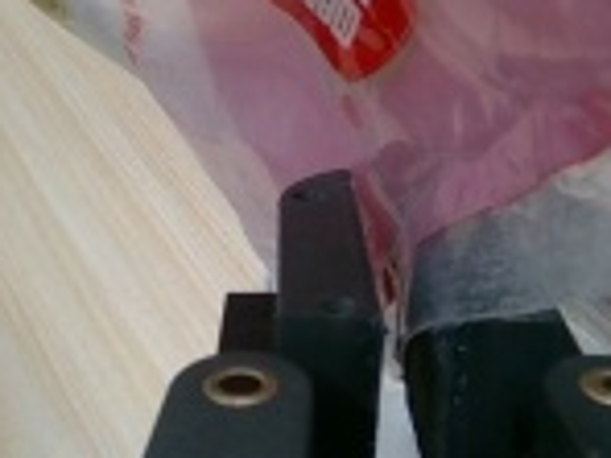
| line length the spot at (522,212) to the spot at (14,323) (m) | 0.258 |
| the spot at (14,323) depth (m) | 0.311 |
| the spot at (530,96) z distance from camera (m) | 0.082 |
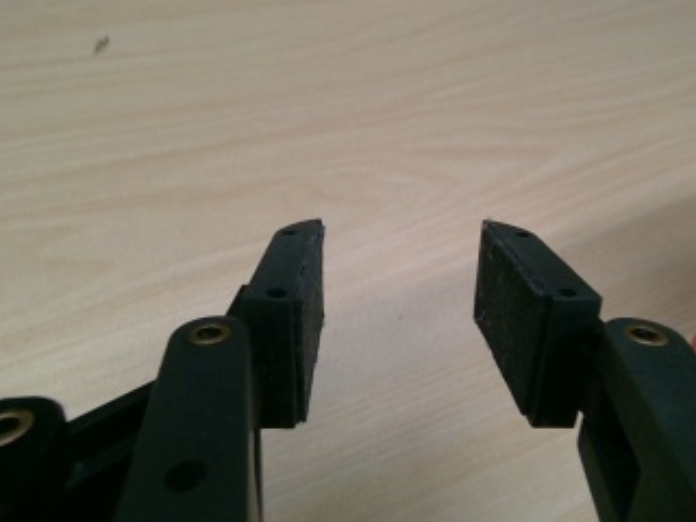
| line length the spot at (59,94) to the spot at (547,35) (m) | 0.278 |
| the spot at (275,94) depth (m) | 0.238 |
| the spot at (338,131) z distance from camera (m) | 0.225 |
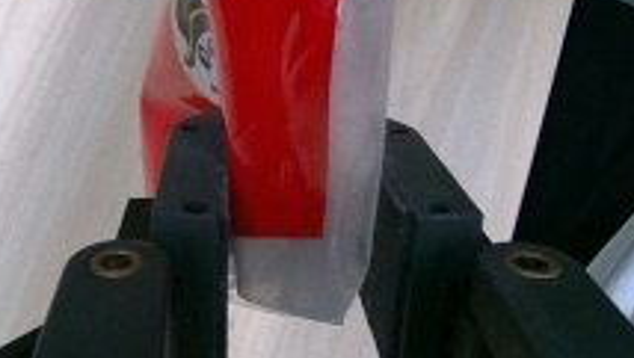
| line length the spot at (540,146) to the spot at (351,187) (m) | 0.338 |
| the spot at (39,232) depth (m) | 0.262 |
| the spot at (416,54) z distance from camera (m) | 0.314 |
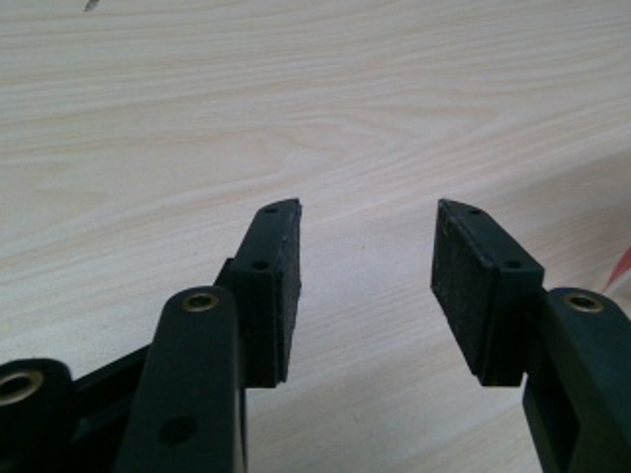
| line length the spot at (243,269) to the spot at (458,355) (m) | 0.103 |
| the spot at (243,269) depth (m) | 0.081 |
| the spot at (452,24) z distance from camera (m) | 0.279 |
